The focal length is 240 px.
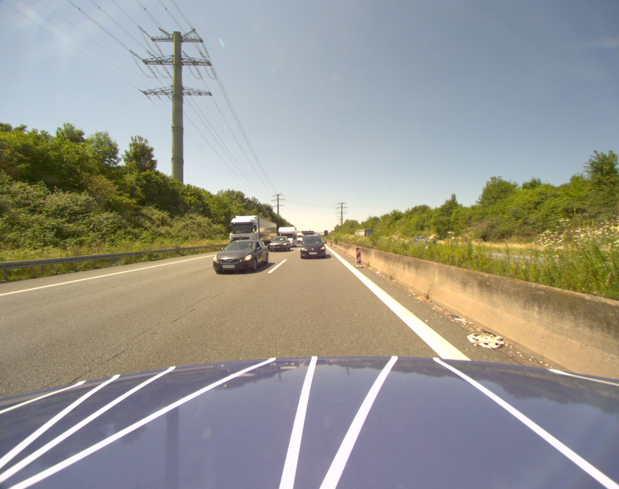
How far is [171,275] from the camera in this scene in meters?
11.2

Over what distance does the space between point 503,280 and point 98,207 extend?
95.3ft

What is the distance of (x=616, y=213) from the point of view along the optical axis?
19608 millimetres

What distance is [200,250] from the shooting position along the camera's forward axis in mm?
27248

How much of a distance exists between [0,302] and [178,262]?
1034 cm

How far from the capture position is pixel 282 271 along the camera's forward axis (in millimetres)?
11499

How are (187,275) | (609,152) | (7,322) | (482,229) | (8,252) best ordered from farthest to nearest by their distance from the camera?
(482,229) → (609,152) → (8,252) → (187,275) → (7,322)

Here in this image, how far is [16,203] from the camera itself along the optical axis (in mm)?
16015

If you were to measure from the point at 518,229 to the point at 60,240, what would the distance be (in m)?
44.3

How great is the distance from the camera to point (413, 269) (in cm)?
658

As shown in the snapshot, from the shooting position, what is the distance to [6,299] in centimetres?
745

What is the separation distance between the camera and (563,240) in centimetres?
328

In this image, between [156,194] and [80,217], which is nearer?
[80,217]

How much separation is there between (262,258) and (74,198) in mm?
18367

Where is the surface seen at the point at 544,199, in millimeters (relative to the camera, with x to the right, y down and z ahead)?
(28308, -5365, 27606)

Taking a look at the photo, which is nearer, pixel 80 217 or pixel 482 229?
pixel 80 217

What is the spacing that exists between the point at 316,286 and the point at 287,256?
11.7 meters

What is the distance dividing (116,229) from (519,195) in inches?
1903

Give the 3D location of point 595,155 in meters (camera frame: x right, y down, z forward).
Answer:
(30.94, -9.59, 24.55)

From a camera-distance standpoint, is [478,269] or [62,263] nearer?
[478,269]

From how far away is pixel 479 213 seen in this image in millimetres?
39184

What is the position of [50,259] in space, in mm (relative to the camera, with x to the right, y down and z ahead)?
(-13695, 766, 12946)

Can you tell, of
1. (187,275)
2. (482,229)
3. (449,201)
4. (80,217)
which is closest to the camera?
(187,275)
